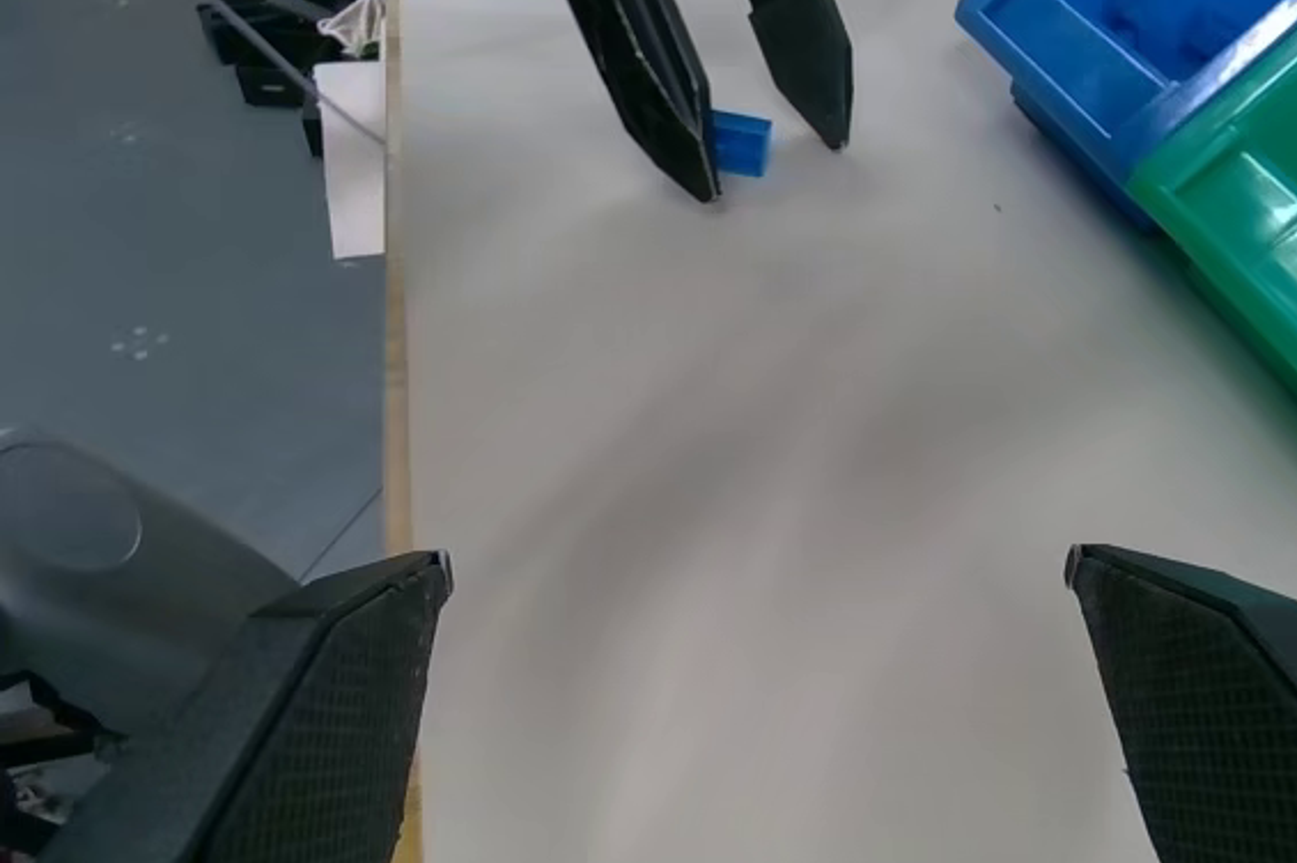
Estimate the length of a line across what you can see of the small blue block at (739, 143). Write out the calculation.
Real size ~ 1.7 cm
Edge pixels: (735, 174), (743, 115)
Size in pixels = sqrt((743 - 735)**2 + (174 - 115)**2) = 60 px
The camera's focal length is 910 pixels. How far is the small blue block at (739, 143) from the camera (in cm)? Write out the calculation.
Distance = focal length * real size / size in pixels = 910 * 1.7 / 60 = 25.8 cm
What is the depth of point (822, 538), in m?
0.190
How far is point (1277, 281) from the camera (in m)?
0.214
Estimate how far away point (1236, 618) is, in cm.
7.5
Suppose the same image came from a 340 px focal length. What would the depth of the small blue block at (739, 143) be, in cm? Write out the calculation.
Distance = focal length * real size / size in pixels = 340 * 1.7 / 60 = 9.6 cm
